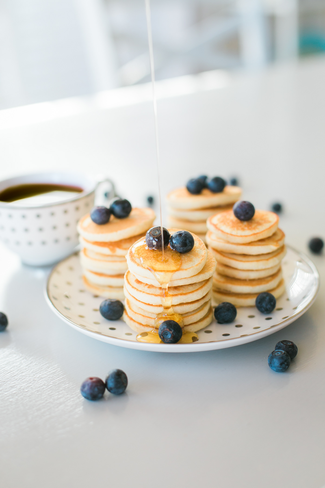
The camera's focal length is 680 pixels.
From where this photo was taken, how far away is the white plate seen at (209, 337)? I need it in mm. Roughly 450 millimetres.
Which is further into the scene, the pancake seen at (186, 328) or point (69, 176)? Point (69, 176).
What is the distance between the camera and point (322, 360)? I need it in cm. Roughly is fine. Roughly 43 centimetres.
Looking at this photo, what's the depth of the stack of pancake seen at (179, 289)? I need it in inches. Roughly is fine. Roughly 18 inches.
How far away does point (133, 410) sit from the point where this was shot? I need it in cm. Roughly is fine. Roughly 40 centimetres.
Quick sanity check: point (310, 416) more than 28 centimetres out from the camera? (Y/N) Y.
